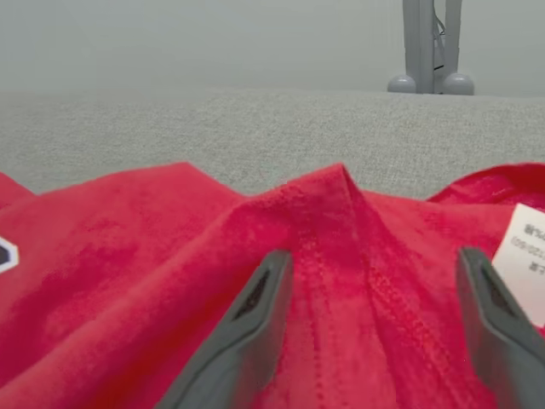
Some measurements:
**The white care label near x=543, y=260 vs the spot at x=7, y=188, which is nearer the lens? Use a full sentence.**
Out of the white care label near x=543, y=260 and the spot at x=7, y=188, closest to the camera is the white care label near x=543, y=260.

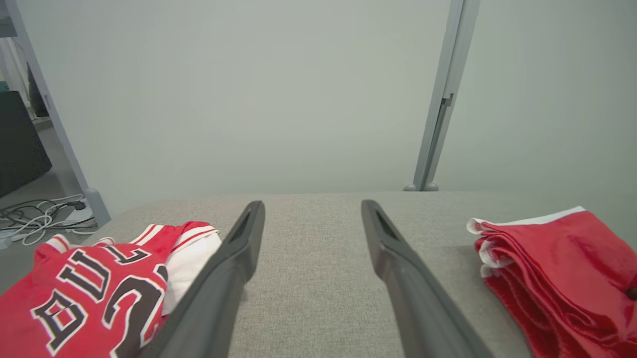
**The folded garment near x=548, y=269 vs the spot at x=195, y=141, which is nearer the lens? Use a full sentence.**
Out of the folded garment near x=548, y=269 and the spot at x=195, y=141, closest to the camera is the folded garment near x=548, y=269.

